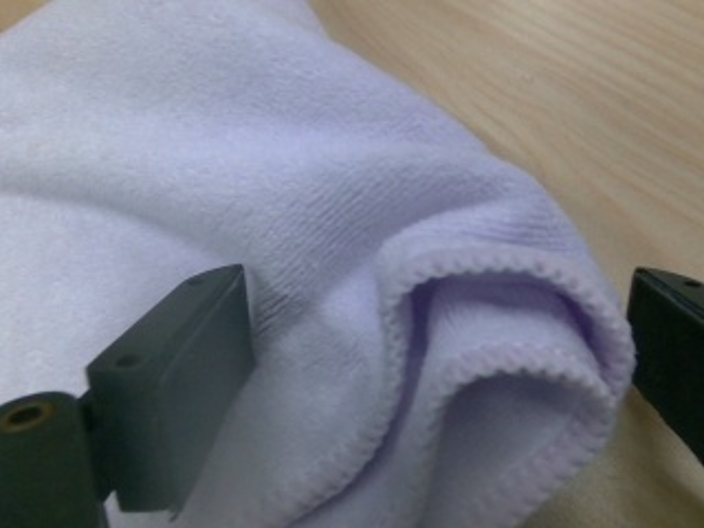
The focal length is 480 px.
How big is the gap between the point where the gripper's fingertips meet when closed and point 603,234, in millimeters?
47

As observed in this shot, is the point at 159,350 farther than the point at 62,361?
No

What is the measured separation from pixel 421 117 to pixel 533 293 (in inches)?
2.25

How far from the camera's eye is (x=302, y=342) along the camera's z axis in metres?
0.102

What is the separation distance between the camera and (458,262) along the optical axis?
7.8cm

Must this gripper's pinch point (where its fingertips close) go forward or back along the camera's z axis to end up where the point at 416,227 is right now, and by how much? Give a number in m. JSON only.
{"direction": "back", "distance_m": 0.021}

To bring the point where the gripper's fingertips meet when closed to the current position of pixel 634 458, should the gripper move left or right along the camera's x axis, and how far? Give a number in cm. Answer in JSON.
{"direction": "right", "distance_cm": 4.0}

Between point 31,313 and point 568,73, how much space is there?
0.534 feet

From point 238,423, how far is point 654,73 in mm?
148

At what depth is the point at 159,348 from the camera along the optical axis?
0.221 feet

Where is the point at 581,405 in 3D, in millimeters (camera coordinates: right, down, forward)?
(37, 23, 73)

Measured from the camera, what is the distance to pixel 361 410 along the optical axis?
8.9 centimetres

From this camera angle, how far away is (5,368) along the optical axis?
0.390ft

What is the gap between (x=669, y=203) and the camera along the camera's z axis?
115 mm

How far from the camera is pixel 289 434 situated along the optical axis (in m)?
0.094

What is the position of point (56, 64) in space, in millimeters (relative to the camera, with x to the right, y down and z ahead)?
(-100, -68, 171)

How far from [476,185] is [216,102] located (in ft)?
0.283

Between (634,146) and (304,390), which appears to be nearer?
(304,390)

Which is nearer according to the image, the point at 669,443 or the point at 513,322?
the point at 513,322

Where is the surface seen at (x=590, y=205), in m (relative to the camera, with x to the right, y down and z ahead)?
(0.063, -0.015, 0.120)

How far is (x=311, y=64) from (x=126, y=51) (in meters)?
0.068

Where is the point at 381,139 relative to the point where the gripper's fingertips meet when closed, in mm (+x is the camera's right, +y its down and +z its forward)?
(-12, -35, 0)

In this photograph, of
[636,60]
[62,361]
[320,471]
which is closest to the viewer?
[320,471]

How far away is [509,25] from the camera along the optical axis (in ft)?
0.510

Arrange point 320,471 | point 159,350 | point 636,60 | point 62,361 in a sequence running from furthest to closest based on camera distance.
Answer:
point 636,60 → point 62,361 → point 320,471 → point 159,350

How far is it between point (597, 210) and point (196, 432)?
0.105 m

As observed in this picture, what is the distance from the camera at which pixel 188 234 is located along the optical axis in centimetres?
12.0
